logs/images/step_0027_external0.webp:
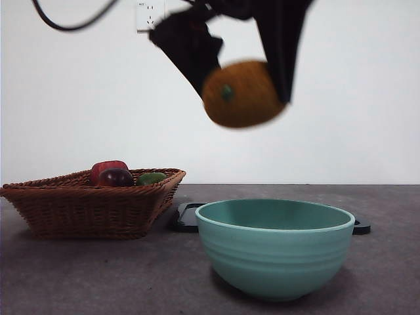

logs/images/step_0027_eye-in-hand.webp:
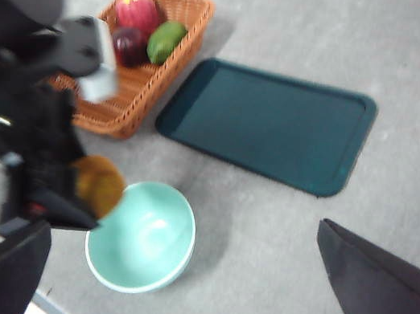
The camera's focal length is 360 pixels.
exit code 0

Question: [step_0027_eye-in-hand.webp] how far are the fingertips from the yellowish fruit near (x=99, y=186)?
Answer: 19.2 cm

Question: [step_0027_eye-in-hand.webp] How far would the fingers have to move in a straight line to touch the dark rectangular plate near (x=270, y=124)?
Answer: 38.3 cm

